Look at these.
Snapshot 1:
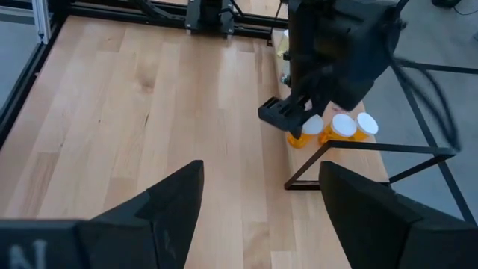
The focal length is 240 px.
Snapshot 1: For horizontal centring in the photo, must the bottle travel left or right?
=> left
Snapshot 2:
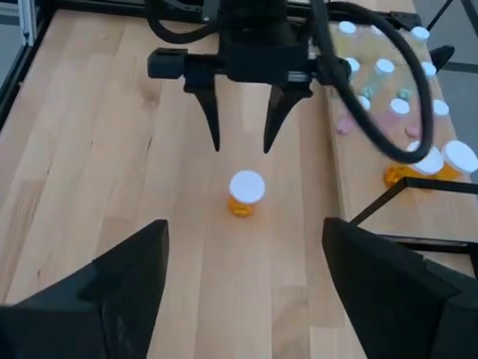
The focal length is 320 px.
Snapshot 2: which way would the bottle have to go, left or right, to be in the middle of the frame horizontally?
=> left
